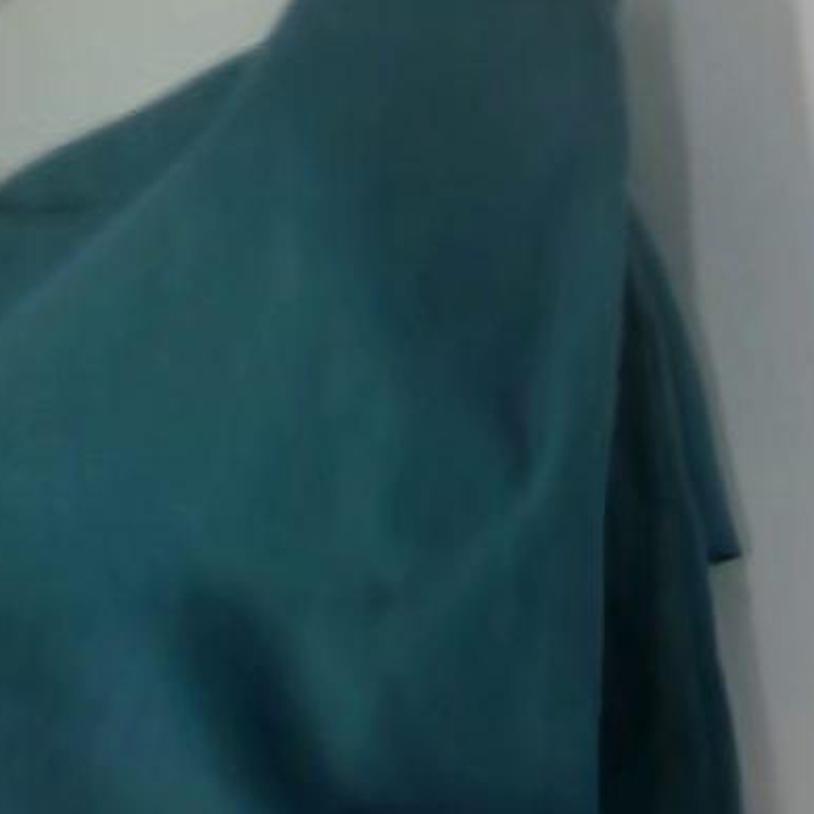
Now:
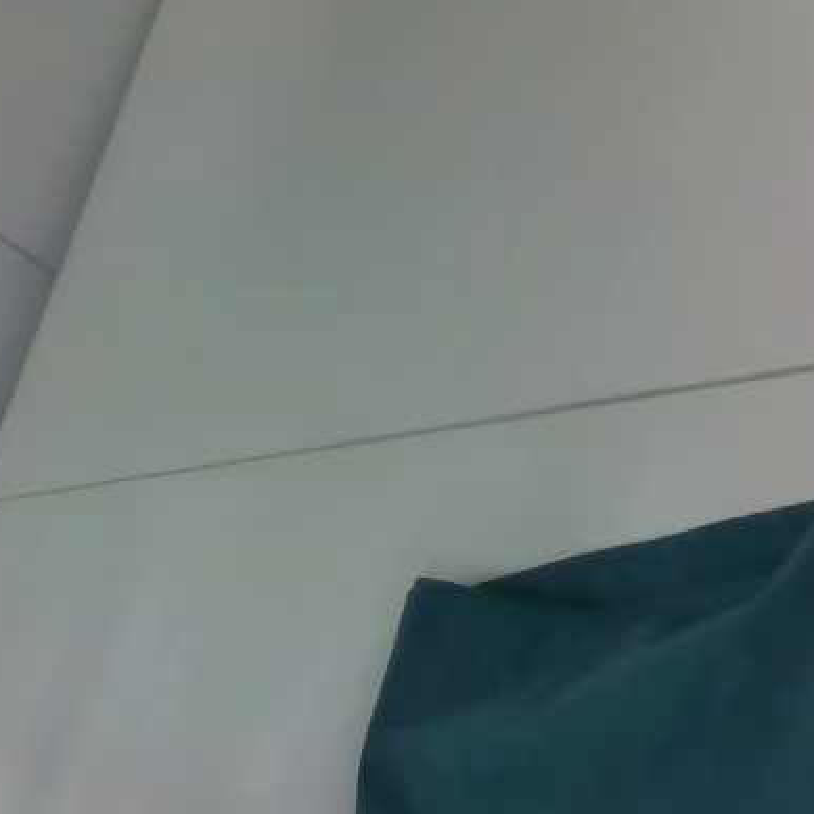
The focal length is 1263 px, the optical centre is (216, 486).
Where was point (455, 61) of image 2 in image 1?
out of view
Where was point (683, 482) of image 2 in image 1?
[153, 27]
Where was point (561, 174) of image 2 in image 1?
out of view
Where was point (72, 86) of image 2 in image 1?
out of view
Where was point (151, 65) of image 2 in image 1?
out of view
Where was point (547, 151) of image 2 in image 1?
out of view
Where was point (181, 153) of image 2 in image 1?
out of view
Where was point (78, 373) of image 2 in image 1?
out of view
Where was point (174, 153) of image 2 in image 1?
out of view
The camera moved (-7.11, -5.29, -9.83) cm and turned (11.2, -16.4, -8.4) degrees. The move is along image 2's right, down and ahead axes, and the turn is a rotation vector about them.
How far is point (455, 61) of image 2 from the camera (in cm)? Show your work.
Match in image 1: out of view, so can't triangulate
Estimated depth: about 73.8 cm
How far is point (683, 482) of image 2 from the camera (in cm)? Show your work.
Match in image 1: (153, 27)
Lens distortion: small
Corrected for the turn = (153, 27) rotated by (-11.2, 16.4, 8.4) degrees = (564, 304)
Parallax in y = 304 - 482 = -178 px
Pixels from centre = 304 - 486 = -182 px
Depth = (focal length * move down - pixels from centre * move ahead) / parallax = (1263 * (-5.29) - (-182) * (-9.83)) / (-178) = (-6681.27 - 1789.06) / (-178) = -8470.33 / (-178) = 47.6 cm
